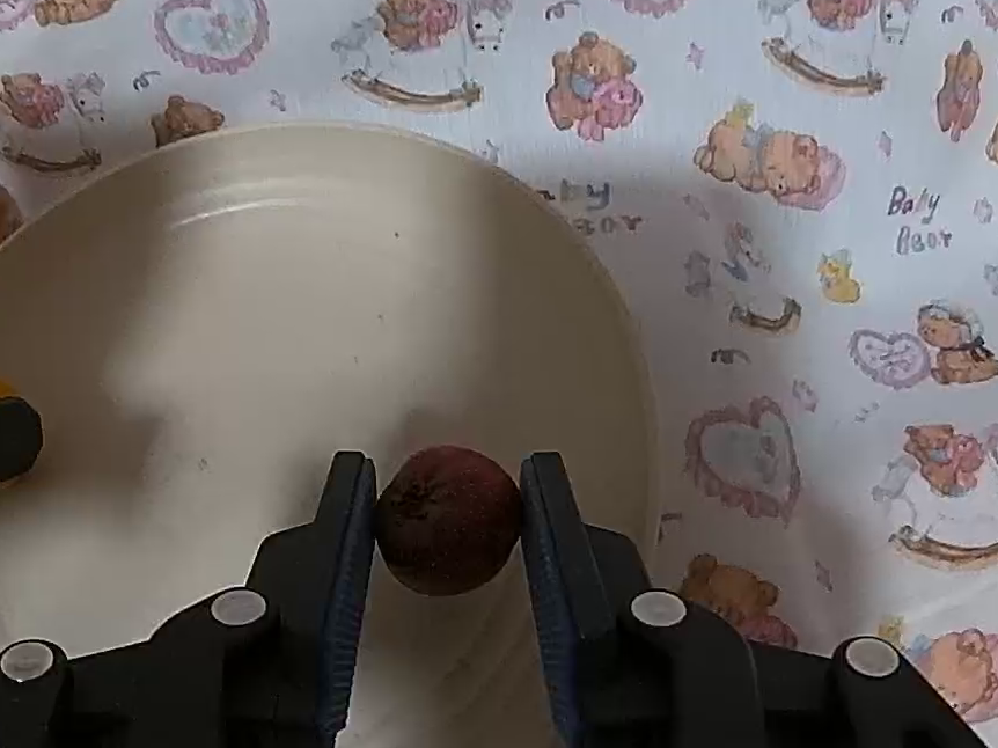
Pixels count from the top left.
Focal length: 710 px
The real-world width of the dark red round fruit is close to 2.3 cm.
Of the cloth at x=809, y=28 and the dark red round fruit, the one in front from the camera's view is the dark red round fruit.
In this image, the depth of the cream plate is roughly 18.4 cm.
